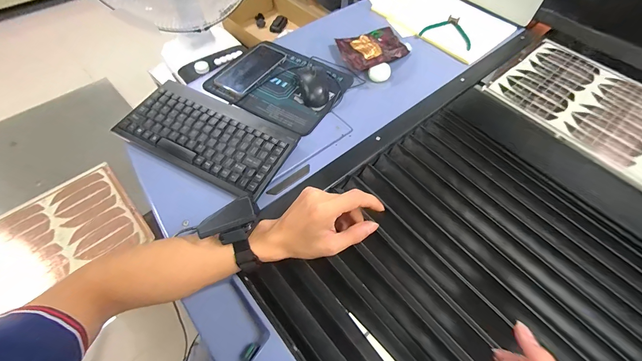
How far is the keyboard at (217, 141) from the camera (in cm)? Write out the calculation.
Edge pixels: (141, 103), (278, 170)
Actual size parallel to the image plane ≈ 26.7 cm
Apparent size = √((278 − 141)² + (170 − 103)²) = 153 px
Focal length ≈ 280 px
Depth = focal length × actual size ÷ apparent size = 280 × 26.7 ÷ 153 = 48.9 cm
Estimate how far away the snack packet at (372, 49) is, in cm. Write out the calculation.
Edge pixels: (342, 58), (404, 43)
Actual size parallel to the image plane ≈ 15.3 cm
Apparent size = √((404 − 342)² + (58 − 43)²) = 64 px
Depth = focal length × actual size ÷ apparent size = 280 × 15.3 ÷ 64 = 66.9 cm
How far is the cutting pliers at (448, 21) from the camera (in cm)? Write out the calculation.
Edge pixels: (419, 31), (471, 46)
Actual size parallel to the image plane ≈ 13.7 cm
Apparent size = √((471 − 419)² + (46 − 31)²) = 54 px
Depth = focal length × actual size ÷ apparent size = 280 × 13.7 ÷ 54 = 71.0 cm
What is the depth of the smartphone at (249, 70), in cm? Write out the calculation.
Edge pixels: (227, 90), (274, 48)
Actual size parallel to the image plane ≈ 13.7 cm
Apparent size = √((274 − 227)² + (90 − 48)²) = 63 px
Depth = focal length × actual size ÷ apparent size = 280 × 13.7 ÷ 63 = 60.9 cm
